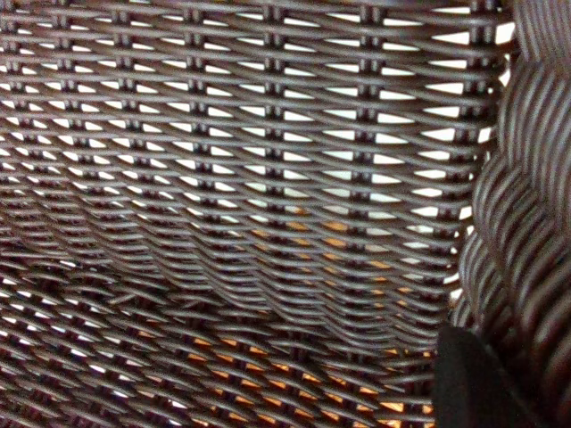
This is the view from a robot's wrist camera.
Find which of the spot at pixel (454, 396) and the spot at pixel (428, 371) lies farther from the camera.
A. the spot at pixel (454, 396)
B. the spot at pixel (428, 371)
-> B
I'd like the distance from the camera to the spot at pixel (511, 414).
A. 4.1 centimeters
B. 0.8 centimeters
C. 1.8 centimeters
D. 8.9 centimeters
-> D
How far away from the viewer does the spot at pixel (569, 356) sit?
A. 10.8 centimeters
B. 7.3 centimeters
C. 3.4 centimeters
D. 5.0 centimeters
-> A
